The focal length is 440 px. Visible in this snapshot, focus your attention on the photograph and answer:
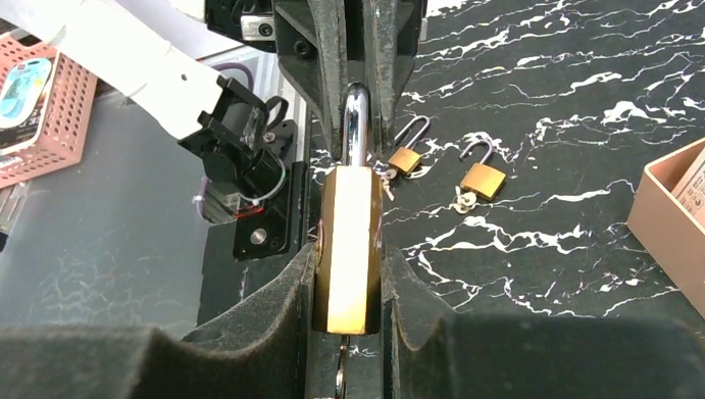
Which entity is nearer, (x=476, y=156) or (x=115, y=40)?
(x=115, y=40)

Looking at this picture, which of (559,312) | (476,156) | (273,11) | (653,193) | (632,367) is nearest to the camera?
(632,367)

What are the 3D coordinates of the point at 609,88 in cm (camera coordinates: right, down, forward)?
(27.9, -12.1, 46.5)

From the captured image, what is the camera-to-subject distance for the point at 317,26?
135 mm

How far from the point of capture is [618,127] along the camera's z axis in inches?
17.23

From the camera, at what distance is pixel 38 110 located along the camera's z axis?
0.768 metres

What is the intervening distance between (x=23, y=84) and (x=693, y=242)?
38.96 inches

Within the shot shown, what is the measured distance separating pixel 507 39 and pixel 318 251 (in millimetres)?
525

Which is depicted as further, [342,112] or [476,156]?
[476,156]

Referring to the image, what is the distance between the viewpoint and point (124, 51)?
0.390 meters

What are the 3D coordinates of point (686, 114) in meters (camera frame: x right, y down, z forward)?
(0.331, -0.084, 0.419)

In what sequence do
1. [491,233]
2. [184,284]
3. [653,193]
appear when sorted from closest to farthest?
[653,193], [491,233], [184,284]

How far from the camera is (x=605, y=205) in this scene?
402mm

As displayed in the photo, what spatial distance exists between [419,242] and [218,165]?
223mm

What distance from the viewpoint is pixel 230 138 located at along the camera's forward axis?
0.440m

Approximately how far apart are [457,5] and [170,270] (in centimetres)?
52.3

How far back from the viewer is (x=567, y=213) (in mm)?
410

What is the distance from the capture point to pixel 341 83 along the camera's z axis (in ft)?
0.430

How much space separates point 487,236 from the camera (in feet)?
1.402

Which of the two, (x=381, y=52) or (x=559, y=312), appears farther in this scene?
(x=559, y=312)

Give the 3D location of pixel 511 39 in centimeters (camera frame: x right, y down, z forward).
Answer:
(20.2, -20.3, 55.1)

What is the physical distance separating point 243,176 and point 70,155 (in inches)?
15.90

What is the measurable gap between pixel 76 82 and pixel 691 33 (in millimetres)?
906
